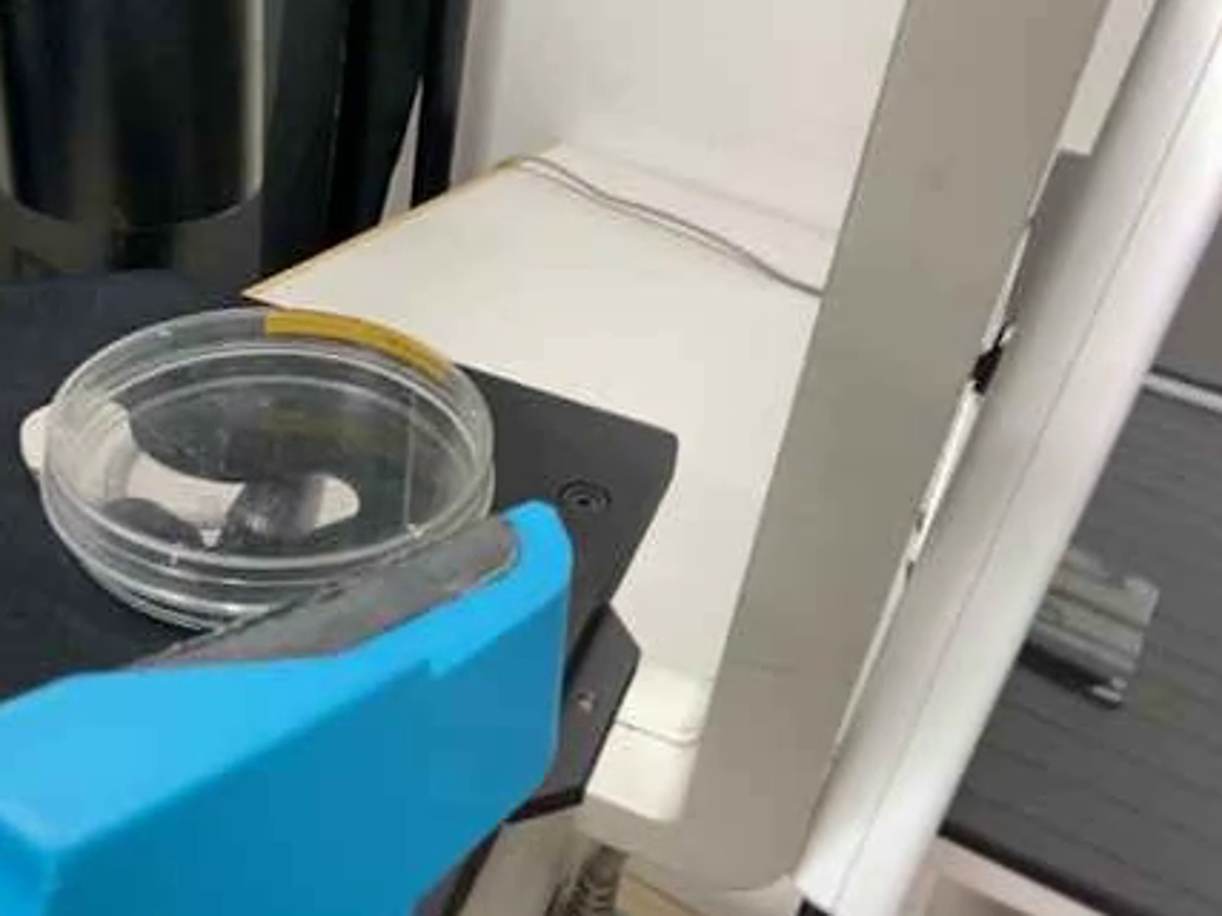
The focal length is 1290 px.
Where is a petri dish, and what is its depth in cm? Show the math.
Position in the image: (273, 456)
Edges: (53, 527), (464, 377)
Span in the image = sqrt((464 - 53)**2 + (527 - 377)**2) = 438 px
Real span ~ 9.5 cm
Distance from the camera = focal length * real span / span in the image = 1290 * 9.5 / 438 = 28.0 cm
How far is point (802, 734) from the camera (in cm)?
22.0
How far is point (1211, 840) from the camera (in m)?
0.255
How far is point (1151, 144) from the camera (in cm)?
18.9
